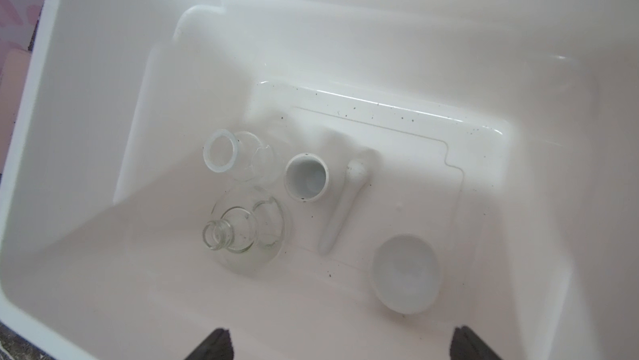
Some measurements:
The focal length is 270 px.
Input: how wide would u say the white cup at <305, 177> is
Measure in mm. Number only.
Output: 43
Input: depth from camera for the white cup at <305, 177>
Measure in mm. Number only.
Output: 259
